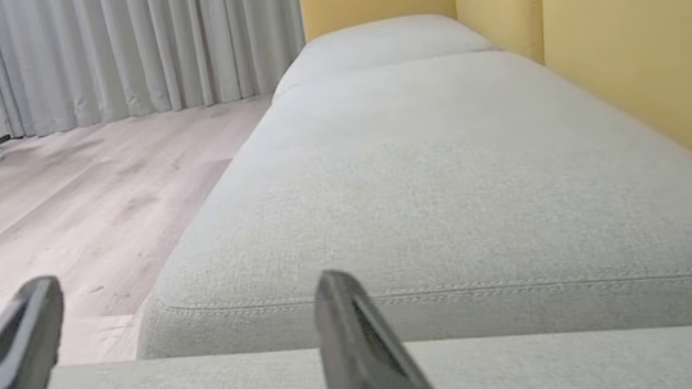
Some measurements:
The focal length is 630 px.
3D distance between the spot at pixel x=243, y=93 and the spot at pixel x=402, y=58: 2.1 m
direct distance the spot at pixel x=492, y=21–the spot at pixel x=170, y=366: 1.6 m
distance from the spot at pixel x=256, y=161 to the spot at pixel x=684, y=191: 0.5 m
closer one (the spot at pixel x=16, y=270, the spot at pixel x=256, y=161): the spot at pixel x=256, y=161
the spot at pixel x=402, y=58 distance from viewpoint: 1.6 m
